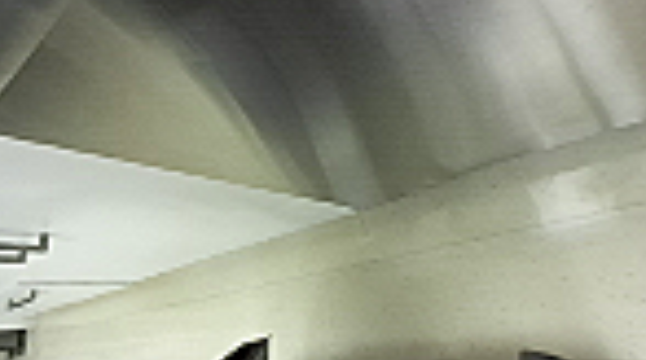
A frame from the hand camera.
The spot at (586,199) has a depth from the camera of 66 centimeters.
Between the spot at (6,283) and the spot at (538,160), the more distant from the lens is the spot at (6,283).
Of the two, the spot at (613,274) and the spot at (468,248), the one nearest the camera is the spot at (613,274).
The distance separating the spot at (586,199) and the spot at (410,208) is roughly 32 centimeters.
Relative to the camera, the spot at (393,195) sits at a depth of 75 centimeters.
